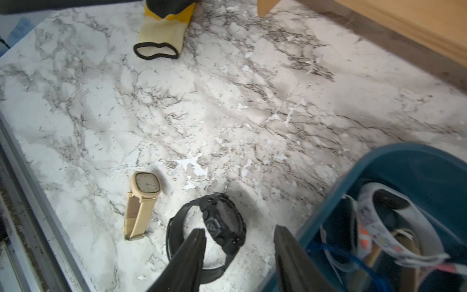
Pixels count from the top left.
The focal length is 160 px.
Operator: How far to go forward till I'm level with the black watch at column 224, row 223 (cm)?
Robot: Roughly 3.8 centimeters ahead of the tips.
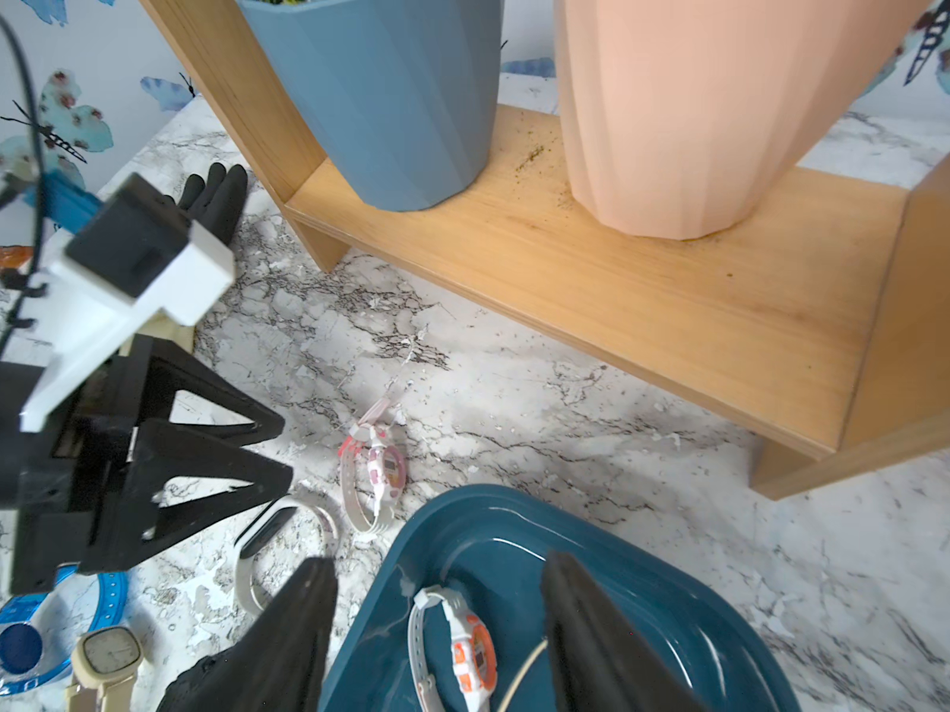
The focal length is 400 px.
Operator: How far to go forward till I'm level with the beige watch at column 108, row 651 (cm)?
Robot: Roughly 7.7 centimeters ahead of the tips.
